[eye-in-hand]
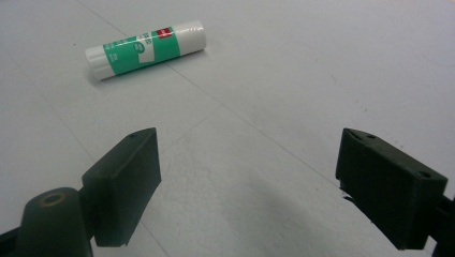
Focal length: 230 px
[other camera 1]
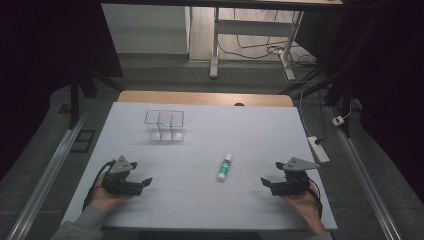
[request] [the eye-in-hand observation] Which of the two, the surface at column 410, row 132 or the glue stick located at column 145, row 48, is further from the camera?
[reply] glue stick located at column 145, row 48
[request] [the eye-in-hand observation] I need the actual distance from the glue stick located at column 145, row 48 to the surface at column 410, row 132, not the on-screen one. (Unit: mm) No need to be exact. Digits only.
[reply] 208
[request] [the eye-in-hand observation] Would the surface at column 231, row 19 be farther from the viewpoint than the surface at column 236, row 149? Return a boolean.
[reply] true
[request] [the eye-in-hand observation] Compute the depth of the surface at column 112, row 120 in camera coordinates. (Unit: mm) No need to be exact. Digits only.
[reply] 171
